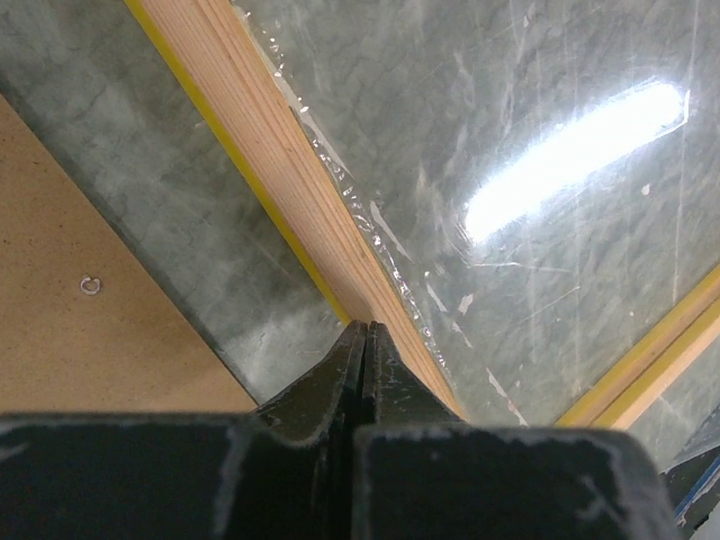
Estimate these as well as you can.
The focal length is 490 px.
* **range to the surface at (448, 73) (cm):** 16
* **range to the surface at (290, 232) (cm):** 15
* **greater camera distance (the surface at (566, 68), the surface at (212, 178)):** surface at (566, 68)
* **depth to the surface at (443, 291) (cm):** 19
* **depth to the surface at (234, 334) (cm):** 16
